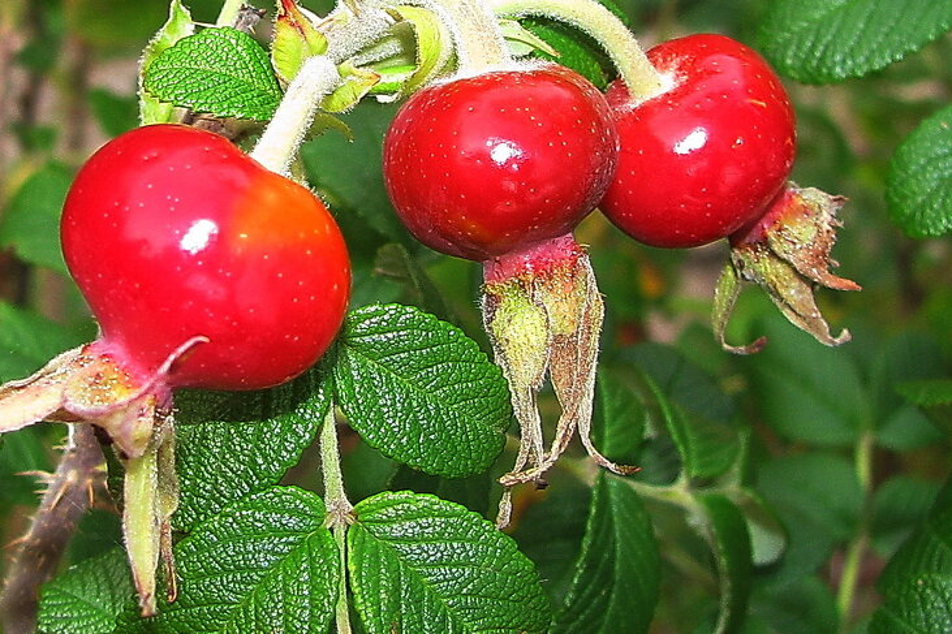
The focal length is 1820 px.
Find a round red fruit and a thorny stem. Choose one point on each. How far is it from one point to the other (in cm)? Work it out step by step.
Round red fruit: pixel (202, 261), depth: about 15.4 cm
Thorny stem: pixel (30, 581), depth: about 19.2 cm
Gap in the image plane: about 4.1 cm
Depth gap = 19.2 - 15.4 = 3.8 cm
Distance = sqrt(gap in the image plane^2 + depth gap^2) = sqrt(4.1^2 + 3.8^2) = 5.6 cm
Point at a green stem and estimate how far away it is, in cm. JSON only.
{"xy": [336, 514], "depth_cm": 17.6}
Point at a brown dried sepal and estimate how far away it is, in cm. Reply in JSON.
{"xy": [785, 263], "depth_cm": 18.9}
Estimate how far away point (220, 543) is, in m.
0.171
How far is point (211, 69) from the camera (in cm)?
17.4
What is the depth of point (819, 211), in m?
0.187
